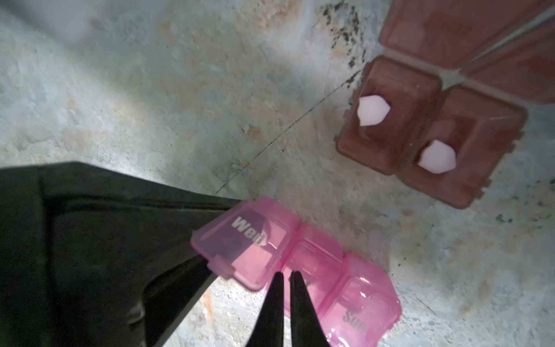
Seen from the camera, the surface at (490, 236) lies at a depth of 9.3 centimetres.
Taking depth into account, the surface at (92, 18) and the surface at (395, 331) are 26.5 centimetres apart.
The camera is separated from the surface at (197, 62) by 11.6 centimetres.
The 3D distance between the surface at (88, 109) and the surface at (197, 62) comes to 9.9 centimetres.
Of the two, the surface at (162, 330) and the surface at (92, 18), the one nearest the camera is the surface at (162, 330).
In the depth comparison of the surface at (341, 256) and the surface at (88, 109), the closer one is the surface at (341, 256).
Taking depth into account, the surface at (162, 330) and the surface at (490, 236) are 15.0 centimetres apart.
